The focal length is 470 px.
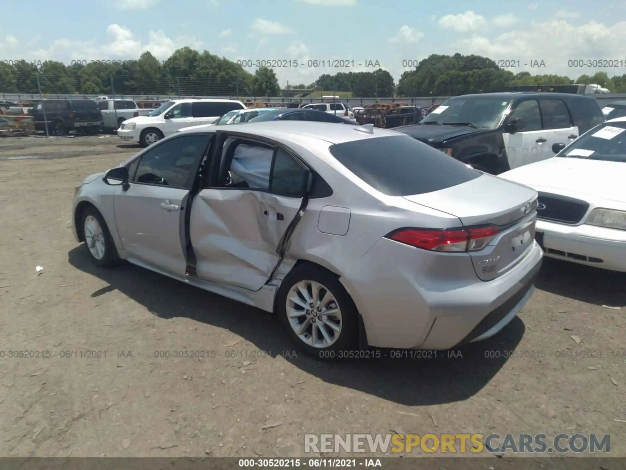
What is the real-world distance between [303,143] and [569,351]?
253 centimetres

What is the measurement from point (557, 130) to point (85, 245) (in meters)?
7.55

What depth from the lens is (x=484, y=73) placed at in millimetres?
28391

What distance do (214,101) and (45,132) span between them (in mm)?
10281

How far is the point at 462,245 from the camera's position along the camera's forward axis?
2852 millimetres

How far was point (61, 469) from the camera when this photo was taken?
2.50 meters

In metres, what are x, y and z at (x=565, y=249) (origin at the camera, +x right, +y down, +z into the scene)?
(2.37, 0.14, 4.40)

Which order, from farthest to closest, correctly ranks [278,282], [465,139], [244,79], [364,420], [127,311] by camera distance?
[244,79], [465,139], [127,311], [278,282], [364,420]

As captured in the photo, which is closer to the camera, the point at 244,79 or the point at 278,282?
the point at 278,282

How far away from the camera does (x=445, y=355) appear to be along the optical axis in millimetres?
3525

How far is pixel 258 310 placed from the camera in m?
4.25

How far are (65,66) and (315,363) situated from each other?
4390cm

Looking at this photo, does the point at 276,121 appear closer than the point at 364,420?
No

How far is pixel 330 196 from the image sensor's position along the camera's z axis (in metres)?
3.21

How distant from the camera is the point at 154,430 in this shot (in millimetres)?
2770

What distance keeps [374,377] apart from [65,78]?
4107 centimetres

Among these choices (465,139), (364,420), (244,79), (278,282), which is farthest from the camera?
(244,79)

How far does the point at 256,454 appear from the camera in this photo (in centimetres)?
259

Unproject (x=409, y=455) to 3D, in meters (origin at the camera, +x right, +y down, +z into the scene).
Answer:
(0.53, 1.21, 2.58)

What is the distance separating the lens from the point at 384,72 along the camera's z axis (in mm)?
40031

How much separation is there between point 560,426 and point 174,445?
2237mm

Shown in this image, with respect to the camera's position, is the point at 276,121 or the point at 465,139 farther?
the point at 465,139

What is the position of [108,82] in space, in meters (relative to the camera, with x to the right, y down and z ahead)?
(-14.71, -10.96, 33.69)
